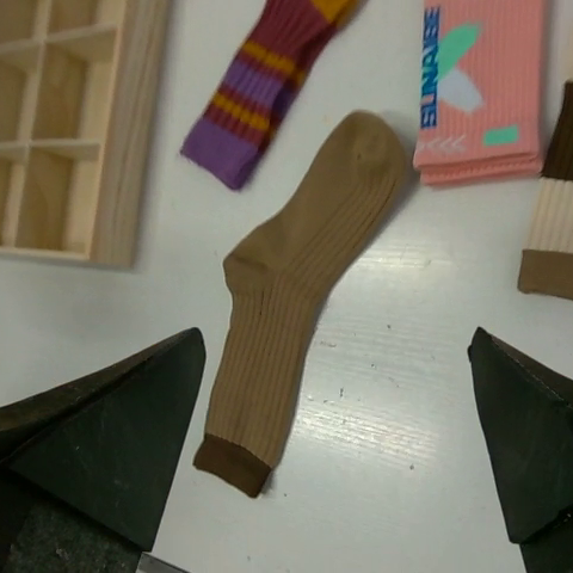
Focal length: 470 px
If the photo is rotated 90 degrees clockwise, which ends up farther left: the brown sock at 283,271 or the ribbed sock at 227,142?
[1] the brown sock
[2] the ribbed sock
1
In the camera's view, shifting the gripper which way, right or left, would narrow the sideways gap to the brown sock at 283,271?
[1] left
[2] right
1
